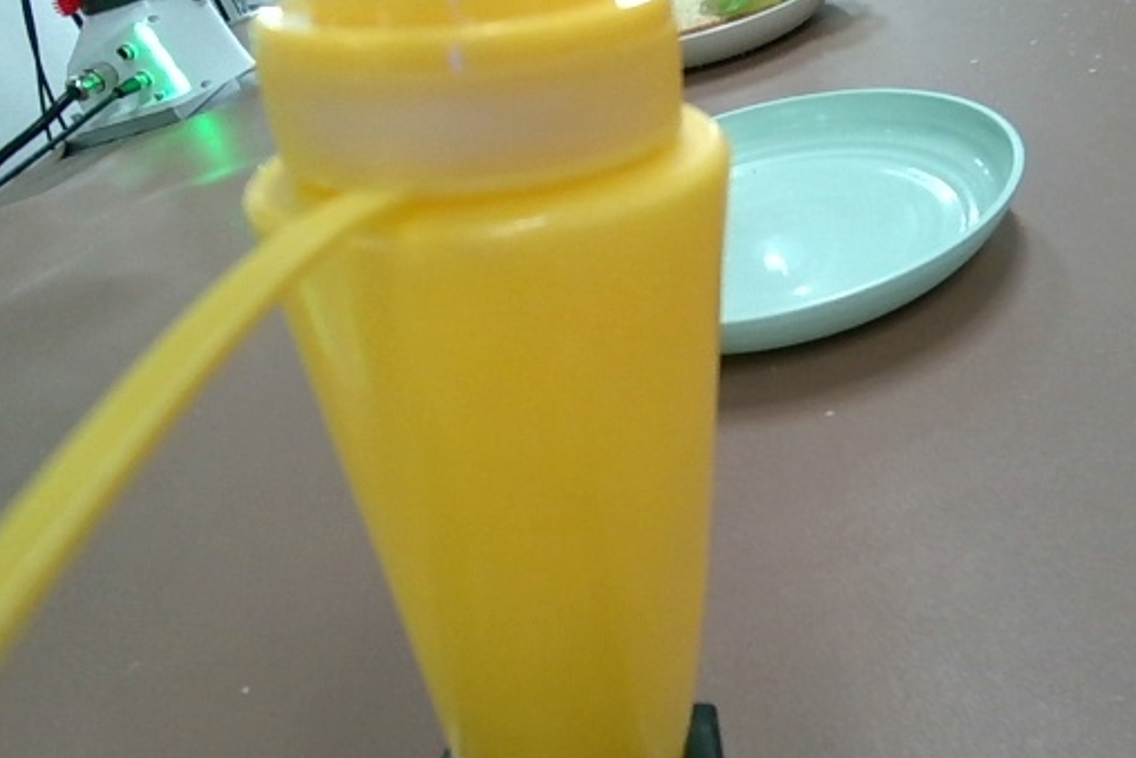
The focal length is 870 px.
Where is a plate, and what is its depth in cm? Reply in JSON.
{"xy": [864, 191], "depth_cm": 36.2}
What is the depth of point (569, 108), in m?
0.061
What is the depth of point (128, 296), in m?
0.527
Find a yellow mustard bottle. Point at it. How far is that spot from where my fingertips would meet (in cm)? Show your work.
Where the fingertips would meet: pixel (596, 754), depth ≈ 16.4 cm
Yellow mustard bottle: pixel (506, 340), depth ≈ 6.5 cm
Forward = object depth - fingertip depth = 6.5 - 16.4 = -9.9 cm
Right of the fingertips ≈ 0.0 cm
Down from the fingertips ≈ -6.7 cm
Straight-line distance = √(forward² + right² + down²) = √((-9.9)² + 0.0² + (-6.7)²) = 12.0 cm
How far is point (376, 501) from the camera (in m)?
0.077
